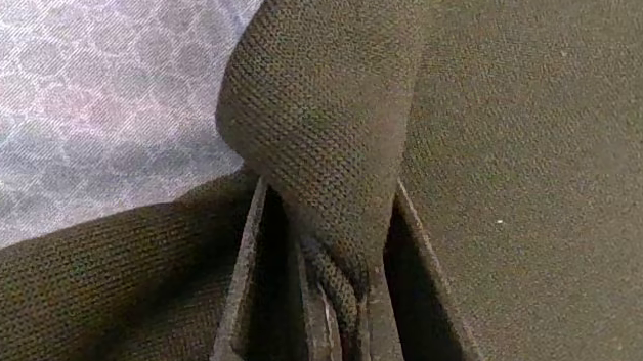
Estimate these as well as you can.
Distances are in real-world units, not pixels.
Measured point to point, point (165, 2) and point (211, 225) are 42 mm apart.
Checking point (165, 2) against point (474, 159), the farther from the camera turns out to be point (474, 159).
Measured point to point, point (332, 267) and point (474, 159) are 66 mm apart.
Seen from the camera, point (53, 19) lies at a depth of 113 mm.
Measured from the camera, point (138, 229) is 109 mm away.
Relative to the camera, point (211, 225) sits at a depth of 116 mm.
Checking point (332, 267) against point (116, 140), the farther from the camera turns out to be point (116, 140).
